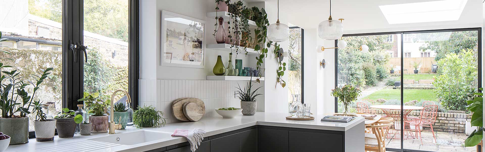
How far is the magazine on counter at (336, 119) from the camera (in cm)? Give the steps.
Endpoints: (322, 118), (353, 119)
Actual span ≈ 25.4 cm
Span in pixels = sqrt((353 - 322)^2 + (119 - 118)^2) = 31 px
Focal length ≈ 340 px
Distance = focal length * actual span / span in pixels = 340 * 25.4 / 31 = 278.6 cm
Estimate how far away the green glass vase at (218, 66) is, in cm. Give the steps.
Endpoints: (219, 55), (219, 75)
Actual span ≈ 19.2 cm
Span in pixels = 75 - 55 = 20 px
Distance = focal length * actual span / span in pixels = 340 * 19.2 / 20 = 326.4 cm
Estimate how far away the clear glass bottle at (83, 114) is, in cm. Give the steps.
Endpoints: (77, 104), (79, 133)
Actual span ≈ 17.6 cm
Span in pixels = sqrt((79 - 77)^2 + (133 - 104)^2) = 29 px
Distance = focal length * actual span / span in pixels = 340 * 17.6 / 29 = 206.3 cm
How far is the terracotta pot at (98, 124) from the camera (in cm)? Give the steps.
Endpoints: (89, 121), (108, 121)
Actual span ≈ 12.4 cm
Span in pixels = 108 - 89 = 19 px
Distance = focal length * actual span / span in pixels = 340 * 12.4 / 19 = 221.9 cm
